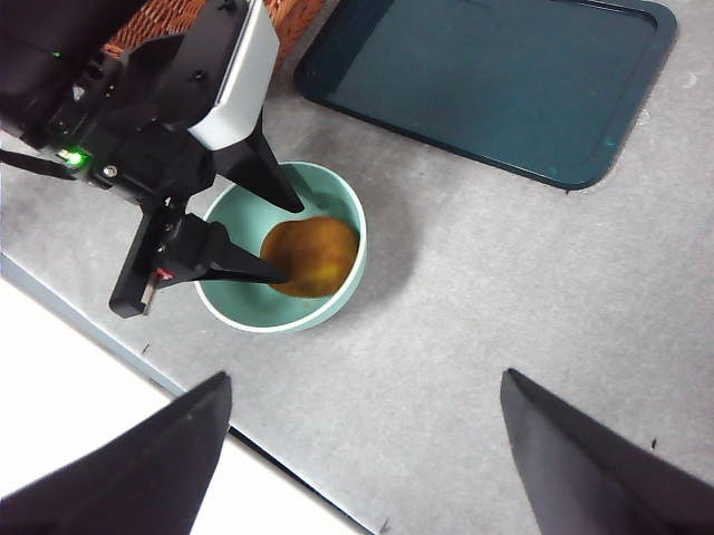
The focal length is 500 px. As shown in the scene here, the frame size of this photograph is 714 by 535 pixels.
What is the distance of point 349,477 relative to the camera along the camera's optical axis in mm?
318

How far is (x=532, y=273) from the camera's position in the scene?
33.4cm

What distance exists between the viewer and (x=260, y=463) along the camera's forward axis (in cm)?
33.5

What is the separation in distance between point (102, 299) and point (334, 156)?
224mm

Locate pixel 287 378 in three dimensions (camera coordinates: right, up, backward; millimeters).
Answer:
(-55, -79, -351)

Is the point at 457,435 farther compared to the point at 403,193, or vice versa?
the point at 403,193

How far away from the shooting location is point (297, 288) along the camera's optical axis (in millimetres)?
339

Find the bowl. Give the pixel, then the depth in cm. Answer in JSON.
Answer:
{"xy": [241, 314], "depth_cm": 32.5}

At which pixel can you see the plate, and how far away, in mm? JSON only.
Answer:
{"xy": [491, 83], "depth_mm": 388}

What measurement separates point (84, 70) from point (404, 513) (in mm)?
286

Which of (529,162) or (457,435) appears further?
(529,162)

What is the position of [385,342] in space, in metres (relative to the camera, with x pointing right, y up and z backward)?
(0.013, -0.052, -0.342)

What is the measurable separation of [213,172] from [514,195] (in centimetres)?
20.5

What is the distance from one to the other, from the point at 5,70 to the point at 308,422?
252mm

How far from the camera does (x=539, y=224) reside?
34.4cm

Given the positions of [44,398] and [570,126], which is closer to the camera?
[570,126]

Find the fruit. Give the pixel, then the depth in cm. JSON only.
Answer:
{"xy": [321, 255], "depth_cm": 32.8}

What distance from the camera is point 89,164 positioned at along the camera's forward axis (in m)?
0.226

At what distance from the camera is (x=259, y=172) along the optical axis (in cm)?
28.9

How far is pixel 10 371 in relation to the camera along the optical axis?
413 mm
